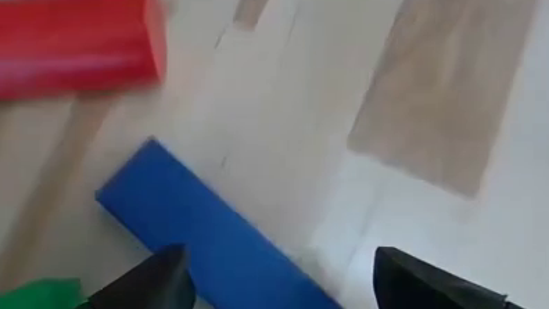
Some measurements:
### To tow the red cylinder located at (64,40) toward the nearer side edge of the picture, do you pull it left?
Yes.

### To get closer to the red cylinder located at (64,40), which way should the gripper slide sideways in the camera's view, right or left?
Left.

